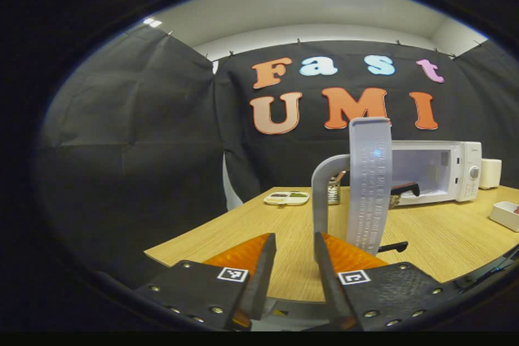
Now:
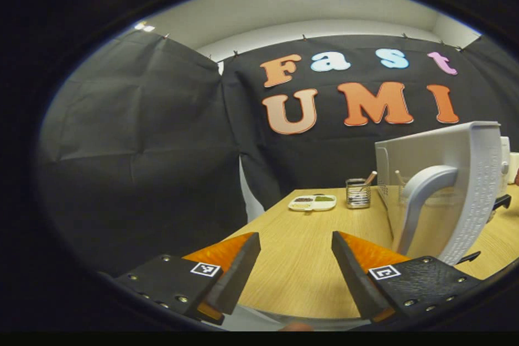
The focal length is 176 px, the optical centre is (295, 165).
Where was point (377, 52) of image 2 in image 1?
[366, 58]
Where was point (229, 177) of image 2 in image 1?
[212, 171]
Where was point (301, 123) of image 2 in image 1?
[284, 124]
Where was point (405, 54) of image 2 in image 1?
[393, 61]
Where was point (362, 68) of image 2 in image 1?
[348, 73]
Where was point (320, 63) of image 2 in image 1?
[309, 67]
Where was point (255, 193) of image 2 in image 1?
[235, 188]
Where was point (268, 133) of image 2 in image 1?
[253, 132]
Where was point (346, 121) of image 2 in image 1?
[326, 124]
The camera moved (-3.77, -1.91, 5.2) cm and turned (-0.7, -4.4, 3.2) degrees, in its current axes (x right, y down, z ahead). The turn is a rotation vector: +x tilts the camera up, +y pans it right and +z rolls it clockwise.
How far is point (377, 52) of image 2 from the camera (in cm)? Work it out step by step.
Match in image 1: (366, 58)
Lens distortion: too large to triangulate
Depth by eye ≈ 81.6 cm
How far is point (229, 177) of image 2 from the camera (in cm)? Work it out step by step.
Match in image 1: (212, 171)
Lens distortion: too large to triangulate
Depth by eye ≈ 107.5 cm
